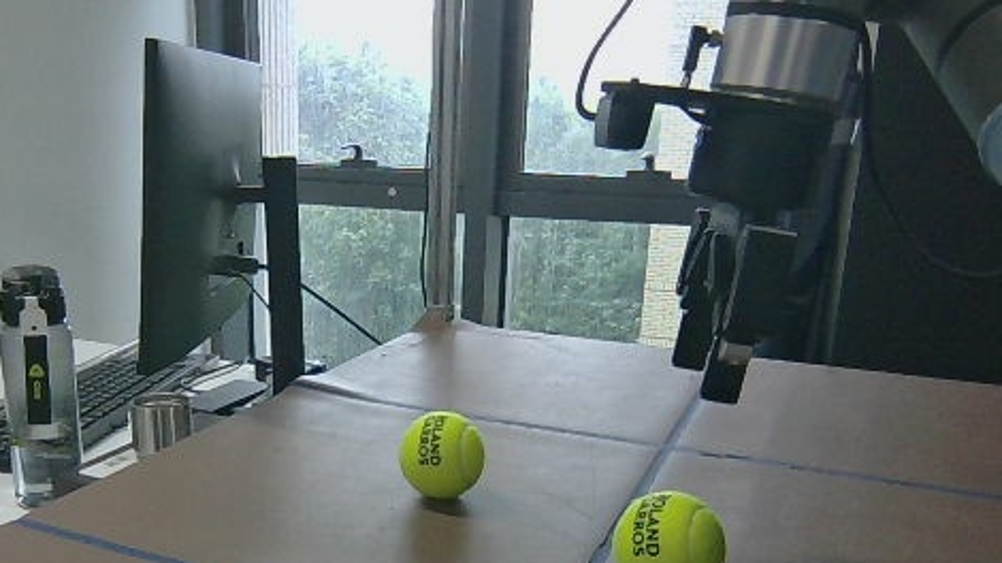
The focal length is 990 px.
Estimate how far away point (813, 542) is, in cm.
72.5
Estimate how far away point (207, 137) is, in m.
1.15
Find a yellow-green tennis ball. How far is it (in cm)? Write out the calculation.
Position in the image: (670, 536)
Edges: (612, 545), (725, 545)
Size in pixels = 725 − 612 = 113 px
Actual size ≈ 6.8 cm
Distance = focal length × actual size ÷ size in pixels = 990 × 6.8 ÷ 113 = 59.6 cm
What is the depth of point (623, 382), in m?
1.15
